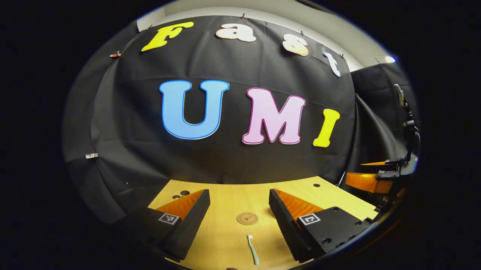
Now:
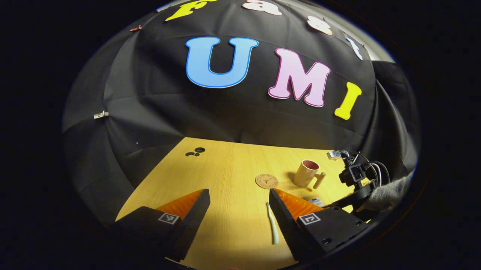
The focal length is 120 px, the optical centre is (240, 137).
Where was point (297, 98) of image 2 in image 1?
[272, 140]
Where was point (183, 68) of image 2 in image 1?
[159, 117]
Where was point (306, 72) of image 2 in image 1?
[279, 110]
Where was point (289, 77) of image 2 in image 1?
[262, 120]
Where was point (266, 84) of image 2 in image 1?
[240, 131]
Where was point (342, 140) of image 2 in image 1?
[325, 166]
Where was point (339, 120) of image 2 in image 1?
[319, 149]
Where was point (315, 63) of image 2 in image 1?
[288, 98]
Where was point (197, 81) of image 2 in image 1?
[174, 132]
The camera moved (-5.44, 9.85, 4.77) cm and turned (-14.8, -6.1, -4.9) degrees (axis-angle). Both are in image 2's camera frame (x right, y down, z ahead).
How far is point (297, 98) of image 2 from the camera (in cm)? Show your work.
Match in image 1: (272, 140)
Lens distortion: too large to triangulate
Depth ~ 54.5 cm
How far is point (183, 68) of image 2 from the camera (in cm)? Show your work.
Match in image 1: (159, 117)
Lens distortion: too large to triangulate
Depth ~ 43.1 cm
